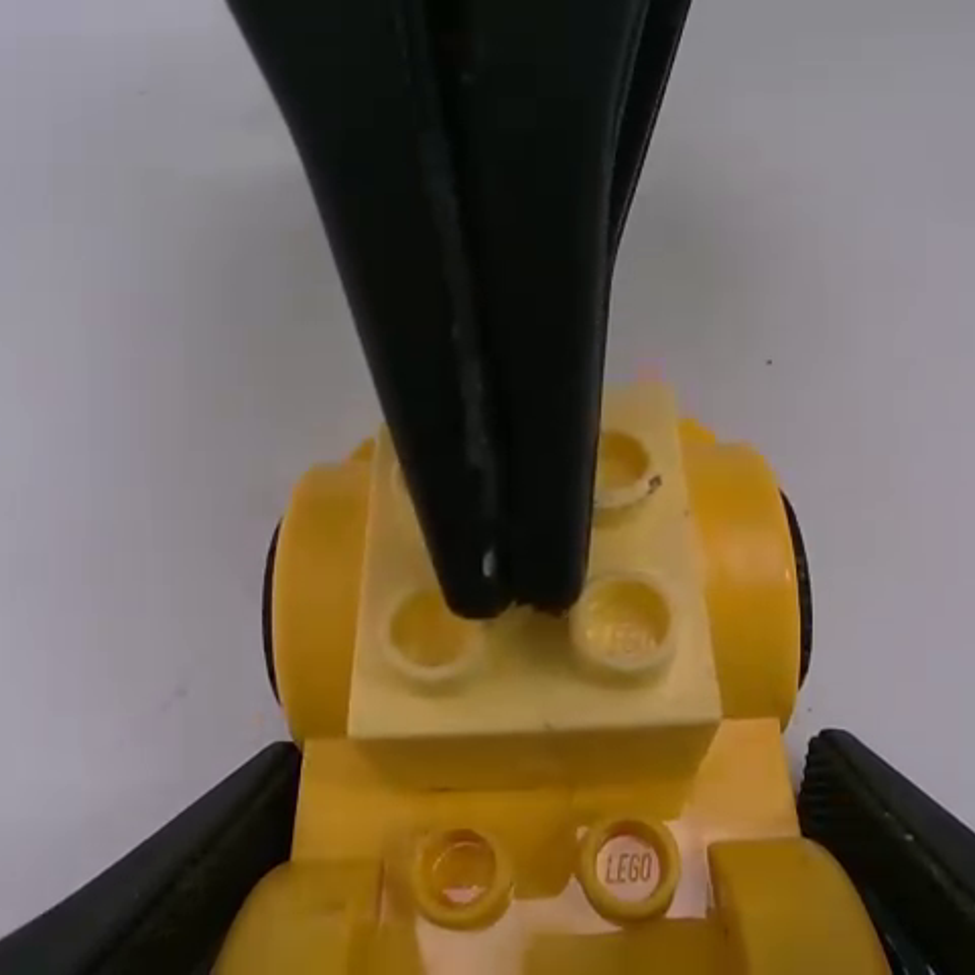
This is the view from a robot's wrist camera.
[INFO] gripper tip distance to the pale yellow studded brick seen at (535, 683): 3 centimeters
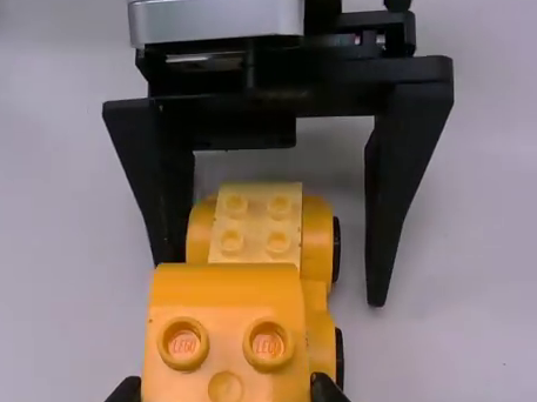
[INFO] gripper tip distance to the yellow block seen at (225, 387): 1 centimeter
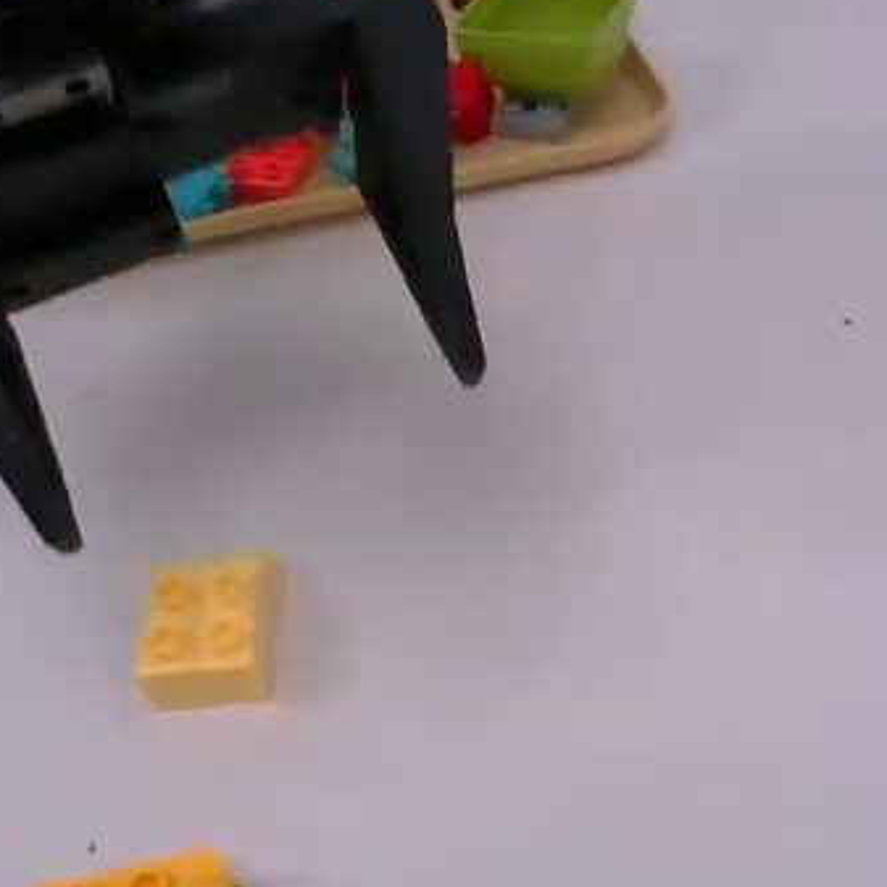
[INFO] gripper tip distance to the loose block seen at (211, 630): 19 centimeters
